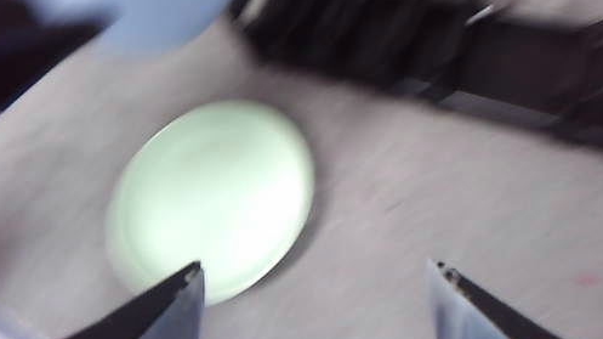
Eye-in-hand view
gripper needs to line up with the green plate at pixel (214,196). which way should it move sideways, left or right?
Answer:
Left
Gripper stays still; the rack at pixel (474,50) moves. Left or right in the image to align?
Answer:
Left
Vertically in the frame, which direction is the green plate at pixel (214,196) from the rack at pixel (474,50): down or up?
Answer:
Down
